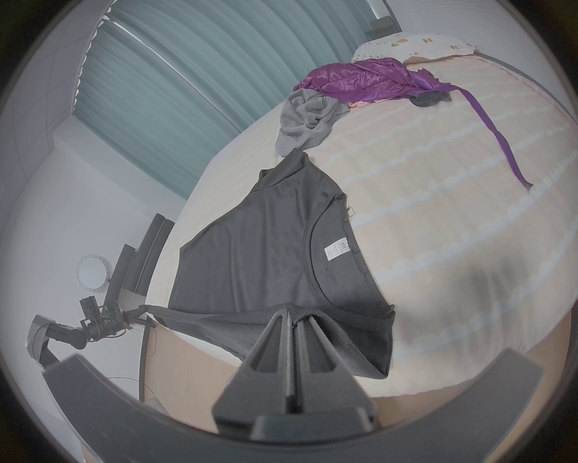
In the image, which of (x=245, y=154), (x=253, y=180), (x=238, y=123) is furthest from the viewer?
(x=238, y=123)

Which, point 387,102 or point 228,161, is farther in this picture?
point 228,161

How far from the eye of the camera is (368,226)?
0.602 ft

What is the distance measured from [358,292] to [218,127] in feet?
6.513

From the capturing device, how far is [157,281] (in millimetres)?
651

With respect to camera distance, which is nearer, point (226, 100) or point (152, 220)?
point (226, 100)

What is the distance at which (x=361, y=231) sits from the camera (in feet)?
0.608

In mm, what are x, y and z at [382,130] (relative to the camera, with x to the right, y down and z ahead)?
(186, -201, 245)

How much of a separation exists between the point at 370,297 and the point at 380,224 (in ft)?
0.288

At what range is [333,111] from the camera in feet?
1.129

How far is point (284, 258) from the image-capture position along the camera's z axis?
23.4 centimetres

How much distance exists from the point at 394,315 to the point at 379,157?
0.232 m

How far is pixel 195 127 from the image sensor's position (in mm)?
1432

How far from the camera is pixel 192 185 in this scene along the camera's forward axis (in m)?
2.204

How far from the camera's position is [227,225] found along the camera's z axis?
396 millimetres

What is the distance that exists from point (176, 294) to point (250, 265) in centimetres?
34.3

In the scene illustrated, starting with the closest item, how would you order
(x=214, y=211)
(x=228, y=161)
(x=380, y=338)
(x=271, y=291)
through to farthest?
(x=380, y=338) < (x=271, y=291) < (x=214, y=211) < (x=228, y=161)

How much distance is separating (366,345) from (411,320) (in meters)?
0.049

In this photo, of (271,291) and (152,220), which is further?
(152,220)

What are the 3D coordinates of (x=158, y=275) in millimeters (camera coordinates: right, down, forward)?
(-699, 237, 670)

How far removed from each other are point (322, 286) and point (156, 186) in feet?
9.611

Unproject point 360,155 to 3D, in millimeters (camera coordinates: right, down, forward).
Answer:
(129, -137, 247)

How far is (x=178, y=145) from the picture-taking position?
5.256 feet
